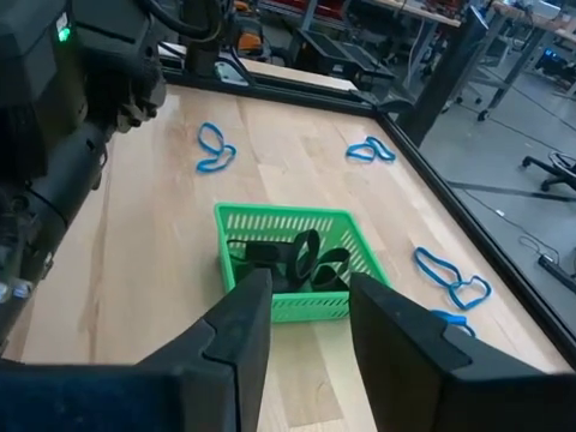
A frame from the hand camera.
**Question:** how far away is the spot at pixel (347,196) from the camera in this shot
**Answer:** Looks like 22.0 in.

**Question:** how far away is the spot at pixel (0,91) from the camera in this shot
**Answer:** Looks like 4.7 in.

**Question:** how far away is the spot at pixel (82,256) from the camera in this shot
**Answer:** Looks like 13.6 in.

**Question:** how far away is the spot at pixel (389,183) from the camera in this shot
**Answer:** Looks like 24.6 in.

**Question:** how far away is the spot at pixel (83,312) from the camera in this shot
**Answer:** Looks like 12.1 in.

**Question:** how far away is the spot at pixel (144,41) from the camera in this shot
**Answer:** Looks like 8.6 in.

